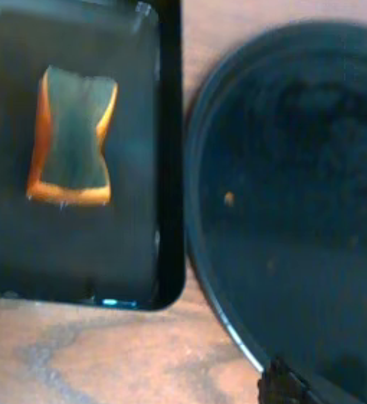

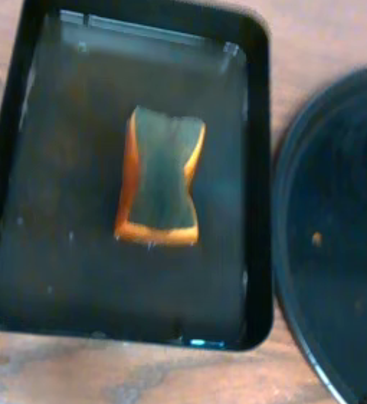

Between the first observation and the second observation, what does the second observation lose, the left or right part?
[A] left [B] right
[B] right
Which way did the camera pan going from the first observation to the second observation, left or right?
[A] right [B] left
[B] left
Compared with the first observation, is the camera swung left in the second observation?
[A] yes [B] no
[A] yes
